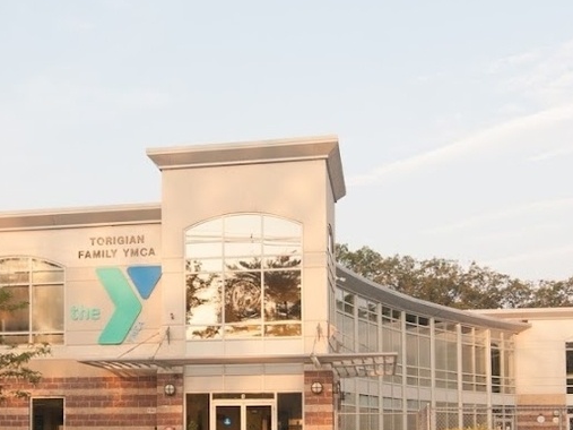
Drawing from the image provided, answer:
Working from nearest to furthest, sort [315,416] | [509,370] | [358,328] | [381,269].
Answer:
[315,416] < [358,328] < [509,370] < [381,269]

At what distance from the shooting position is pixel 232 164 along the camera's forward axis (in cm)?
3266

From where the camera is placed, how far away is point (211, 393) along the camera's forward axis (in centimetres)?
3204

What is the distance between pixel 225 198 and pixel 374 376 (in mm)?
8826

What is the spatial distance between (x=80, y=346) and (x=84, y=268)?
8.13 feet

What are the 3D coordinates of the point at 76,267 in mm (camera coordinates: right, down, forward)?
(-6695, 1670, 34347)

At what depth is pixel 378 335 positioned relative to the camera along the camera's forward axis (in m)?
40.9

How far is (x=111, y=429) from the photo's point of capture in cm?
3305

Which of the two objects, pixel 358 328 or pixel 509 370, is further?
pixel 509 370

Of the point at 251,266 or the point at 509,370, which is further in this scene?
the point at 509,370

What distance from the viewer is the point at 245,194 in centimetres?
3261

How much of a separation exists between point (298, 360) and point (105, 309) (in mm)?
6761

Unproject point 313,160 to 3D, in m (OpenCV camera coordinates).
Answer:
(0.78, -1.59, 32.19)

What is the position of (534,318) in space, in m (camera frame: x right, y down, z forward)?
(12.46, 5.24, 55.16)

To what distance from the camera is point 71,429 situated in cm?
3324

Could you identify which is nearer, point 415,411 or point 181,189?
point 181,189

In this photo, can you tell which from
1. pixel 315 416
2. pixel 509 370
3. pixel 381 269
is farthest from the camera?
pixel 381 269

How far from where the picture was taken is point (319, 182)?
32.2 m

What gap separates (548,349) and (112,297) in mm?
28137

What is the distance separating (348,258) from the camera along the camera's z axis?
78271 mm

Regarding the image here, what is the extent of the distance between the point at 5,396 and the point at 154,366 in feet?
17.2

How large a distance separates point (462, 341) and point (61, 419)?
2203cm

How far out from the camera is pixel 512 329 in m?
54.6
